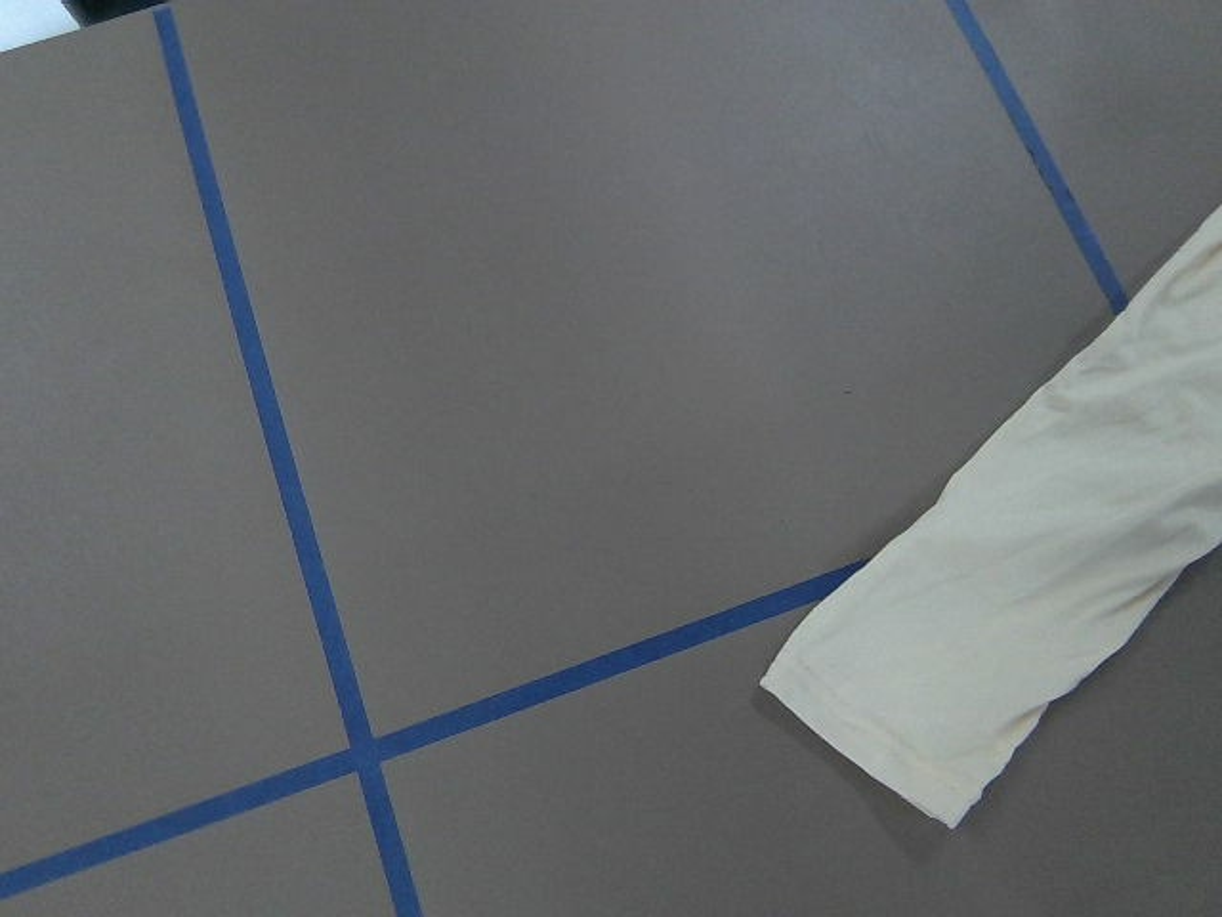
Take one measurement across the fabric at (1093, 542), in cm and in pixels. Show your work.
Actual size: about 10.0 cm
Edges: (987, 443), (1156, 601)
Size in pixels = sqrt((1156 - 987)^2 + (601 - 443)^2) = 231 px
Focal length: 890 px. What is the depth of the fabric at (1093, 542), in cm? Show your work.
Depth = focal length * actual size / size in pixels = 890 * 10.0 / 231 = 38.5 cm
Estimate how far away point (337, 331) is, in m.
0.42
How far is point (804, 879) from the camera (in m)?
0.36
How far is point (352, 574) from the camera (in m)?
0.39
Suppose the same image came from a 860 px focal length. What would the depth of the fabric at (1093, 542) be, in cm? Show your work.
Depth = focal length * actual size / size in pixels = 860 * 10.0 / 231 = 37.2 cm
